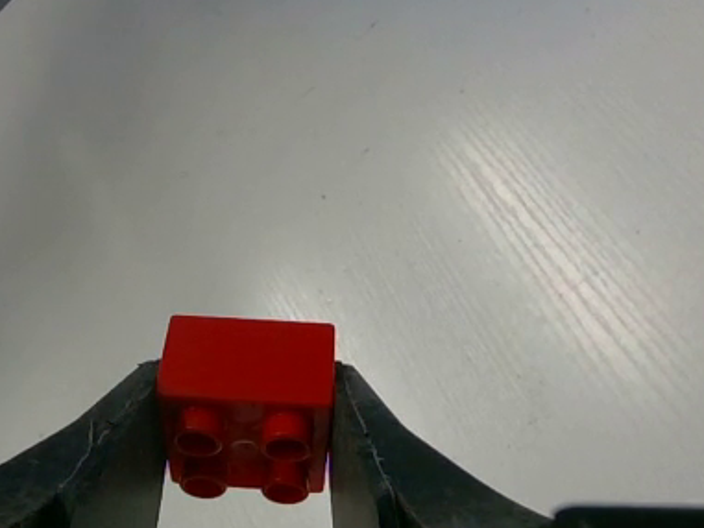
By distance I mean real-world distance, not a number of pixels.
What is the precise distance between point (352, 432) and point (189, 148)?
0.427 meters

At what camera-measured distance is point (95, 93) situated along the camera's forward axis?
0.559 m

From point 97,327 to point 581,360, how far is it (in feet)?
1.045

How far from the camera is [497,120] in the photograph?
416 millimetres

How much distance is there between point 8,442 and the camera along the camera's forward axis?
1.646ft

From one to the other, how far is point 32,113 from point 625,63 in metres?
0.451

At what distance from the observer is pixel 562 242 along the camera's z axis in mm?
383

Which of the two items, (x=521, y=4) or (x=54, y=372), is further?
(x=54, y=372)

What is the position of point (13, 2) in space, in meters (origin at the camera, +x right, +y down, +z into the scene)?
(-0.309, -0.240, 0.638)

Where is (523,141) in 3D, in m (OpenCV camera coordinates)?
(0.092, -0.066, 0.407)

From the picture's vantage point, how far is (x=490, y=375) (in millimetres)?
379

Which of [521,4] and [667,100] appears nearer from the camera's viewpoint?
[667,100]

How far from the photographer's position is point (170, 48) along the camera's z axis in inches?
21.12

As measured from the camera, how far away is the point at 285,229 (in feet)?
1.486

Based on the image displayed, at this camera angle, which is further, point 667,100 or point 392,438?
point 667,100

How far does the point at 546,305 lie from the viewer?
37.8 centimetres

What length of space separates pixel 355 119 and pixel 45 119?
28.4cm

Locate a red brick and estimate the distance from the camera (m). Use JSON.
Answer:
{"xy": [246, 379], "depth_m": 0.129}
